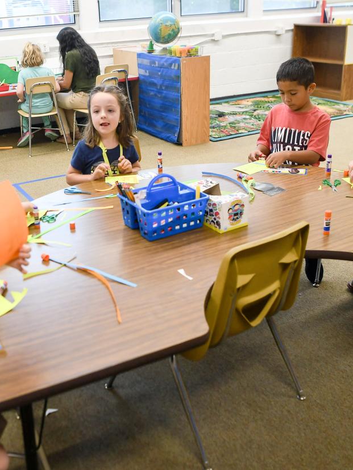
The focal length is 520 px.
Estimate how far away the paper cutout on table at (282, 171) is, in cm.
236.3
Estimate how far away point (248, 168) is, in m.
2.414
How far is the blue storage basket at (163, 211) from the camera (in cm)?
175.6
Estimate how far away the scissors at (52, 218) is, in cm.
195.4
